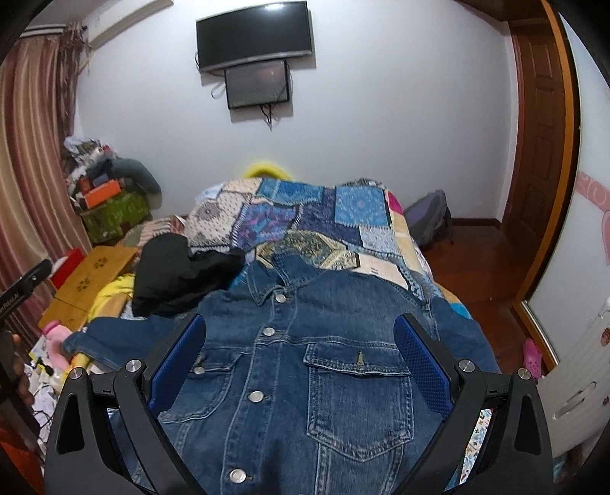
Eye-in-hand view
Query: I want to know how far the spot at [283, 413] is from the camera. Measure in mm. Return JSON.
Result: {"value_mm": 203}
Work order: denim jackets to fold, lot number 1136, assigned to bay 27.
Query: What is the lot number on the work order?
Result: Lot number 1136
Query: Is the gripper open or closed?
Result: The gripper is open, with a wide gap between its two blue-padded fingers.
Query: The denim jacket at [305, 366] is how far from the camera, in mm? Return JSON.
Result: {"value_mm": 251}
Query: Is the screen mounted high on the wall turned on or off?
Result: Turned off
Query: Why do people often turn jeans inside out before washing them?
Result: Turning them inside out helps keep the colour from fading.
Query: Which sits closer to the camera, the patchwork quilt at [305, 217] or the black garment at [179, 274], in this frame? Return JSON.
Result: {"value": "black garment"}
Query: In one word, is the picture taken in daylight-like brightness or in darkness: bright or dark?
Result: Bright
